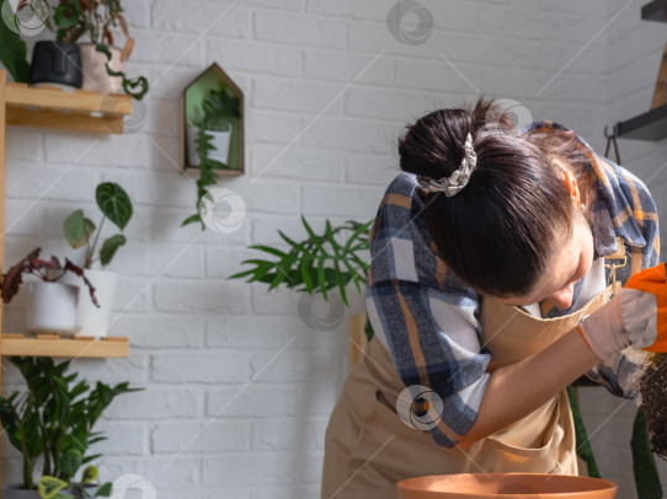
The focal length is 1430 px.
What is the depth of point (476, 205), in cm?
189.4
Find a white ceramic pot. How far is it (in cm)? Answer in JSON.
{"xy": [105, 298], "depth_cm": 320.2}
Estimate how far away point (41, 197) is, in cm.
331.0
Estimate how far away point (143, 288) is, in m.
3.394
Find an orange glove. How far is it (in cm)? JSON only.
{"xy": [665, 312], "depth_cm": 178.5}
